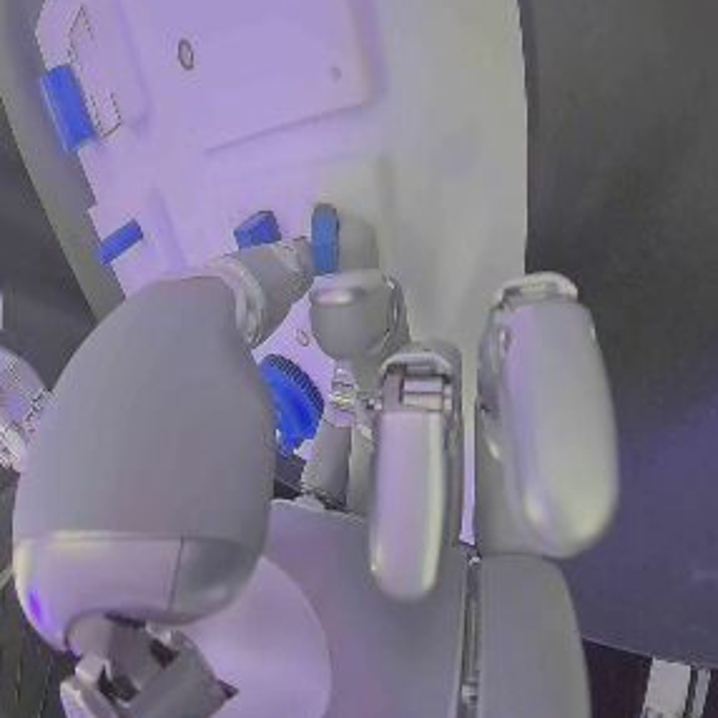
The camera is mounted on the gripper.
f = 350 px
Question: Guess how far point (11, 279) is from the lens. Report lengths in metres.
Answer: Roughly 0.661 m from the viewpoint.

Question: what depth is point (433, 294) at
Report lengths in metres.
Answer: Roughly 0.145 m.

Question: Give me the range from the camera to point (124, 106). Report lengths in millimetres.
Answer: Its depth is about 156 mm.

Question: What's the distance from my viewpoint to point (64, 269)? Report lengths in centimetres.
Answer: Close to 82.0 cm.

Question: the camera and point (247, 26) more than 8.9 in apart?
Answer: Nope.

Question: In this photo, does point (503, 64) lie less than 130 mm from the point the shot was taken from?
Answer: Yep.

